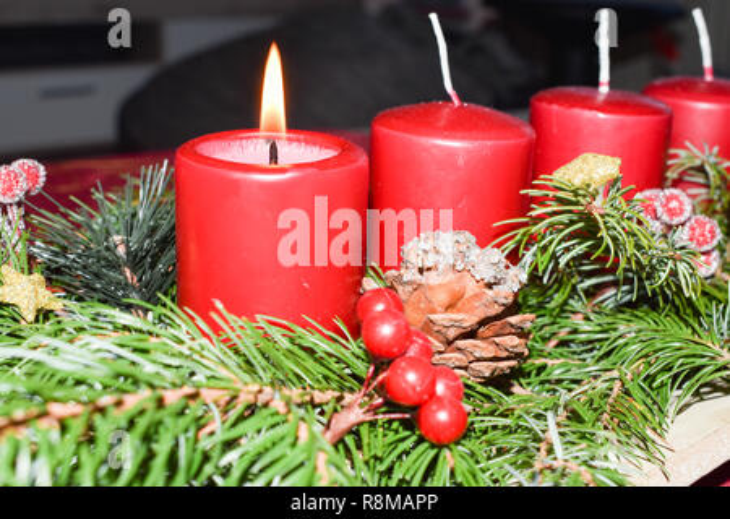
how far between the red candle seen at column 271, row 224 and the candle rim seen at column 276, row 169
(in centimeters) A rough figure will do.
2
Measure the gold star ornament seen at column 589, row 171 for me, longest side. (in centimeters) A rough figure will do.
2
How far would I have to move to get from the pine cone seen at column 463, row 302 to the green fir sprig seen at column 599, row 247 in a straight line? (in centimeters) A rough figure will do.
7
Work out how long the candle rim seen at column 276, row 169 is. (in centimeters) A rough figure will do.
6
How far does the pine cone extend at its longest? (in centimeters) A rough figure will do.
5
